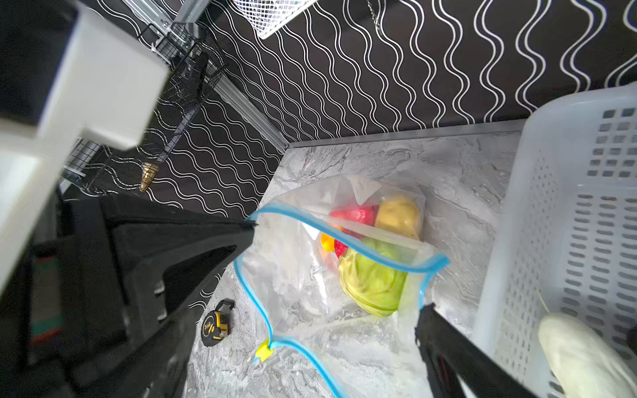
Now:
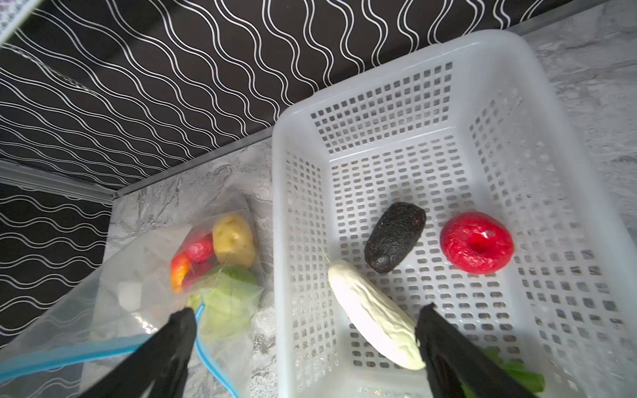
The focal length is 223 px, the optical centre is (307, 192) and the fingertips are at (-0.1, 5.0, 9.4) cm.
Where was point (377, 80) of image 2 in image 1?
out of view
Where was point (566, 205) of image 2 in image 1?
out of view
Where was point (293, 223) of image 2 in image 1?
[523, 238]
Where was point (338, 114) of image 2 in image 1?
out of view
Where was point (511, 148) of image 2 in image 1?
out of view
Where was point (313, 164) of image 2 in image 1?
[555, 180]
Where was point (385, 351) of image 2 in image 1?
out of view
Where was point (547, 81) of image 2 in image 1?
out of view
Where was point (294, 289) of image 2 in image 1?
[505, 309]
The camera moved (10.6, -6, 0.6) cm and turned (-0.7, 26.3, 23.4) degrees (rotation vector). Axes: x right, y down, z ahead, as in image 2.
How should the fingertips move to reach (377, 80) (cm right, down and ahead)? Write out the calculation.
In image 1: out of view, so can't triangulate
Depth by eye ~ 25.1 cm
Right of the camera ~ 7.9 cm
Down from the camera ~ -11.9 cm
Offset = (right, down, depth) - fingertips = (7.9, -11.9, 25.1) - (-0.1, 5.0, 9.4) = (8.0, -16.9, 15.7) cm
If I closed now, would that point be between the fingertips? no
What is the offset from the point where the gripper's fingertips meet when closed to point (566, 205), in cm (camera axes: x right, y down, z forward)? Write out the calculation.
In image 1: out of view, so can't triangulate
Depth by eye ~ 16.9 cm
Right of the camera = (x - centre x) * depth / focal length = (566 - 307) * 16.9 / 223 = 19.6 cm
Down from the camera = (y - centre y) * depth / focal length = (205 - 192) * 16.9 / 223 = 1.0 cm
Offset = (right, down, depth) - fingertips = (19.6, 1.0, 16.9) - (-0.1, 5.0, 9.4) = (19.7, -4.0, 7.5) cm
If I closed now, would that point be between the fingertips? no
